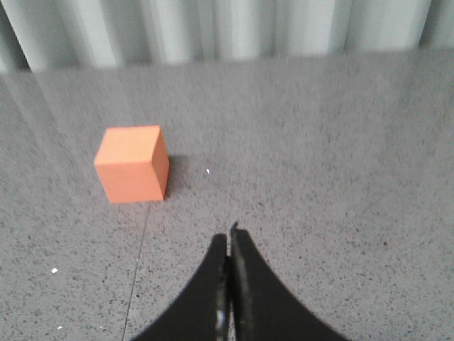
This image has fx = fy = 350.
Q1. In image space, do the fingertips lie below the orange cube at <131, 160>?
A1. Yes.

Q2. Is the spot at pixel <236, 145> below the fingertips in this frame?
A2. No.

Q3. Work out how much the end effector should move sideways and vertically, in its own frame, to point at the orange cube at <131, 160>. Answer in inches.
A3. It's 3.9 inches left and 2.1 inches down.

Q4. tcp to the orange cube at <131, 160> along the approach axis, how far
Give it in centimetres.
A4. Roughly 23.7 centimetres ahead of the tips.

